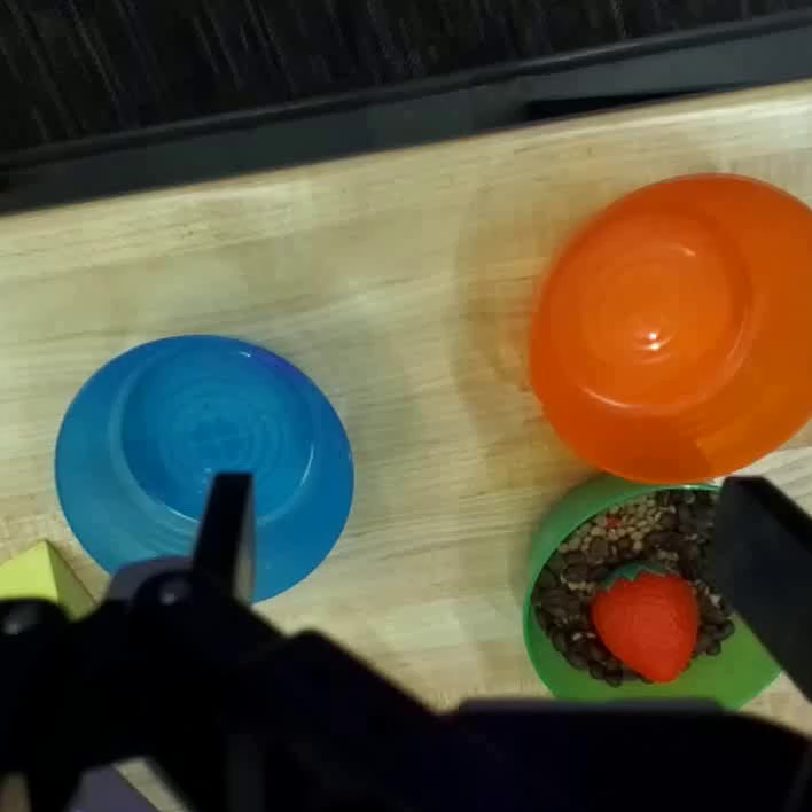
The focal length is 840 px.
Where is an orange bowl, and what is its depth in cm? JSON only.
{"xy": [685, 334], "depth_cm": 36.1}
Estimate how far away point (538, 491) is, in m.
0.39
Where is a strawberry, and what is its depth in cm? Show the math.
Pixel: (647, 629)
Edge pixels: (645, 572), (645, 679)
Span in pixels = 679 − 572 = 107 px
True span ≈ 4.5 cm
Depth = focal length × true span ÷ span in pixels = 840 × 4.5 ÷ 107 = 35.3 cm
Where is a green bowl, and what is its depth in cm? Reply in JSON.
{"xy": [564, 666], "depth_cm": 38.4}
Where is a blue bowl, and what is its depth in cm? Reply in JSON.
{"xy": [197, 429], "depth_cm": 37.4}
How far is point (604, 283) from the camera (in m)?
0.35
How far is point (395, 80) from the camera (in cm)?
118.7
